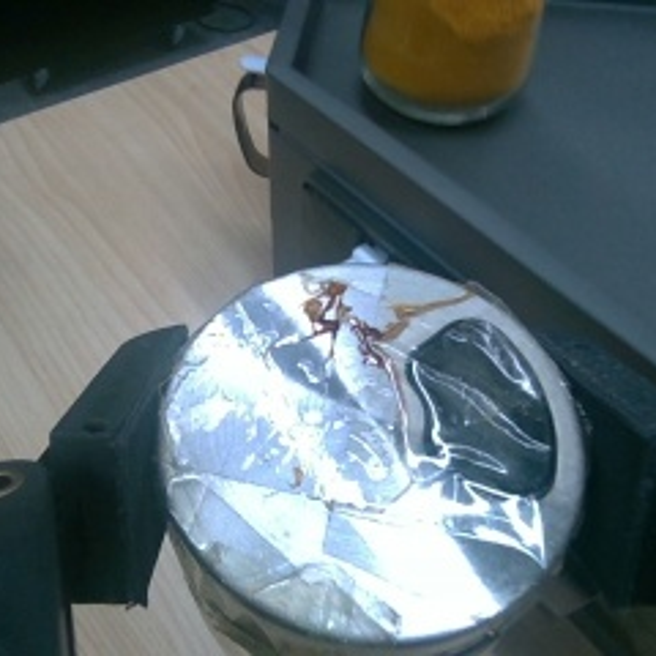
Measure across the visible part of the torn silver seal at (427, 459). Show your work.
Physical size ≈ 5.1 cm
Opposite edges: (162, 459), (583, 459)
Apparent size = 583 - 162 = 421 px
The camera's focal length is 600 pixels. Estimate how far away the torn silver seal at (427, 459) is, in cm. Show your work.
Distance = focal length × physical size / apparent size = 600 × 5.1 / 421 = 7.3 cm
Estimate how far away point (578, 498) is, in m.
0.070
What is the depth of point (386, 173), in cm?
19.7
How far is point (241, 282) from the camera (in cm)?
33.9
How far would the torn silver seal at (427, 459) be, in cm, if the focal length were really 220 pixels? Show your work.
Distance = focal length × physical size / apparent size = 220 × 5.1 / 421 = 2.7 cm
